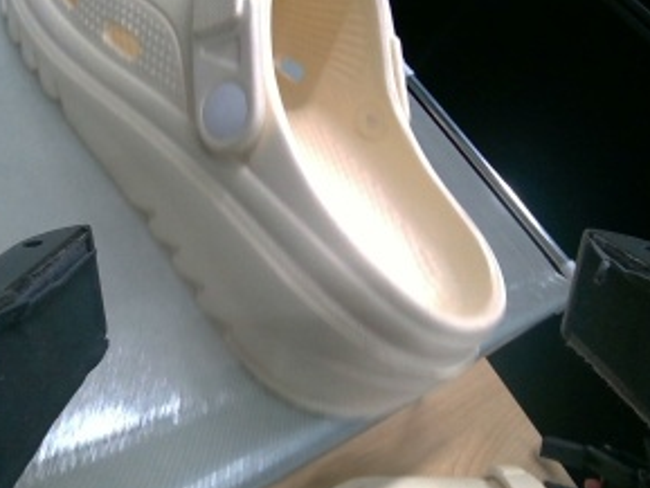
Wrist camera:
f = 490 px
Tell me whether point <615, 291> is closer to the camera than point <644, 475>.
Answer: Yes.
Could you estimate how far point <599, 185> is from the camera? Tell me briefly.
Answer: Roughly 116.7 centimetres from the viewpoint.
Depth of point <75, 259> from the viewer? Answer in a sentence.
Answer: That's 7.8 centimetres.
